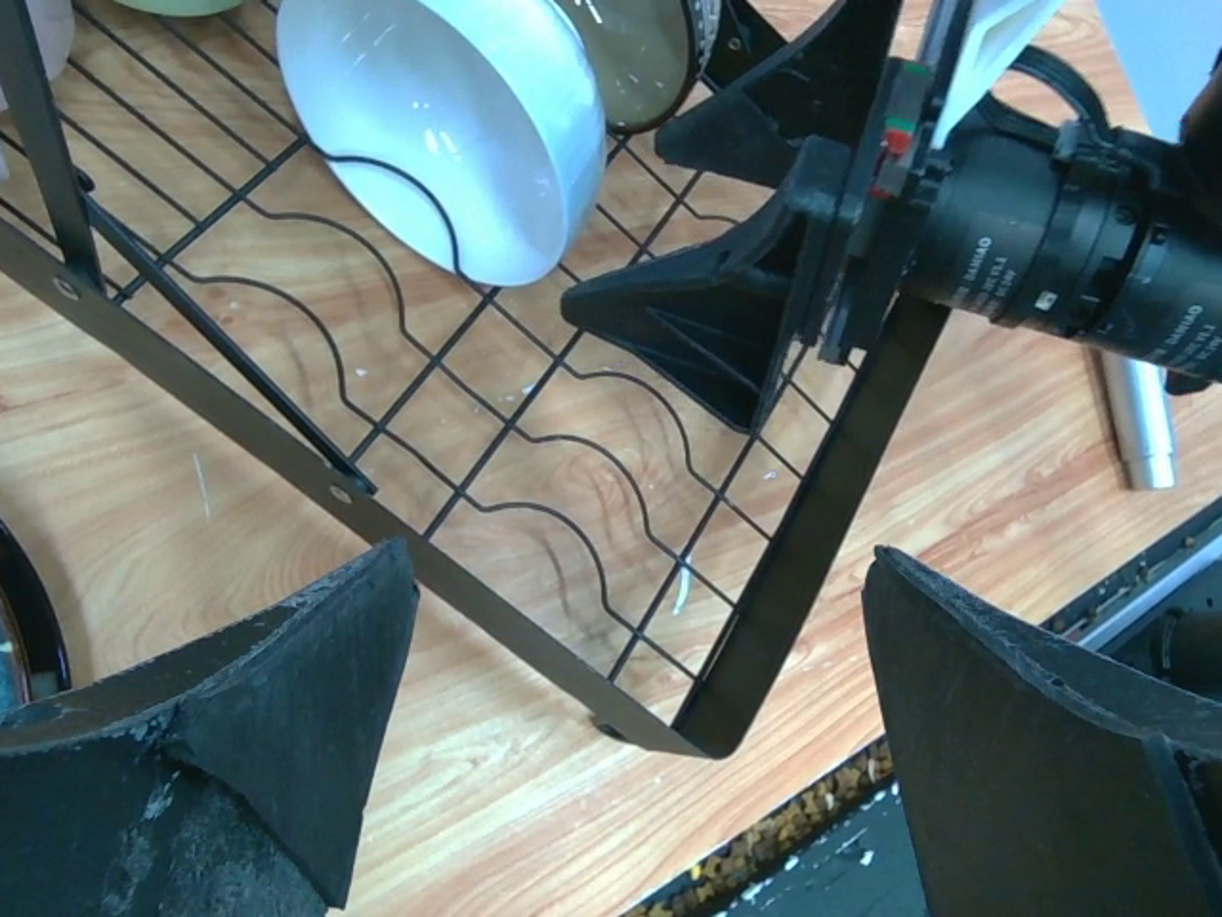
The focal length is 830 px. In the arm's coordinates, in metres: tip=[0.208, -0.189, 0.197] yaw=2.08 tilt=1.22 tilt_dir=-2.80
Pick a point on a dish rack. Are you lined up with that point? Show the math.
Dish rack: pixel (623, 530)
Where the gripper would land if it went straight down: (423, 640)
Error right in the picture ≈ 0.082 m
Error up in the picture ≈ 0.052 m
Picture right, in the arm's axes = (cos(yaw), sin(yaw)) = (cos(2.08), sin(2.08)) = (-0.487, 0.873)
Picture up, in the arm's axes = (-sin(yaw), cos(yaw)) = (-0.873, -0.487)
Move = error right × picture right + error up × picture up = 0.082 × (-0.487, 0.873) + 0.052 × (-0.873, -0.487) = (-0.085, 0.046) m
Goal = tip + move = (0.208, -0.189) + (-0.085, 0.046) = (0.123, -0.143) m
Distance to move = √((-0.085)² + 0.046²) = 0.097 m
Lined up (within 0.02 m)? 0.097 ≥ 0.02, so no
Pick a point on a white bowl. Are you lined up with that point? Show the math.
White bowl: pixel (443, 86)
Where the gripper would land if it went straight down: (423, 640)
Error right in the picture ≈ -0.023 m, after correcting for the viewing angle (in raw pixels, the point is right of the landing spot)
Error up in the picture ≈ 0.199 m
Picture right, in the arm's axes = (cos(yaw), sin(yaw)) = (cos(2.08), sin(2.08)) = (-0.487, 0.873)
Picture up, in the arm's axes = (-sin(yaw), cos(yaw)) = (-0.873, -0.487)
Move = error right × picture right + error up × picture up = -0.023 × (-0.487, 0.873) + 0.199 × (-0.873, -0.487) = (-0.163, -0.117) m
Goal = tip + move = (0.208, -0.189) + (-0.163, -0.117) = (0.045, -0.306) m
Distance to move = √((-0.163)² + (-0.117)²) = 0.201 m
Lined up (within 0.02 m)? 0.201 ≥ 0.02, so no
